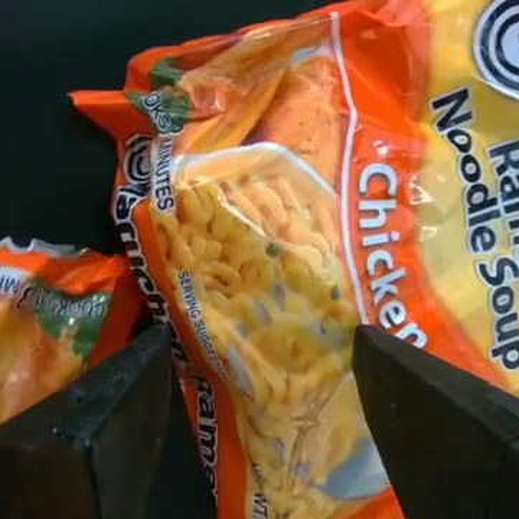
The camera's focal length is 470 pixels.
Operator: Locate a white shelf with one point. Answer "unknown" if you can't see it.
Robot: unknown
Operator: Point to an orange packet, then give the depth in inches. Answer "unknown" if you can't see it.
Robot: (362, 274), 4 inches
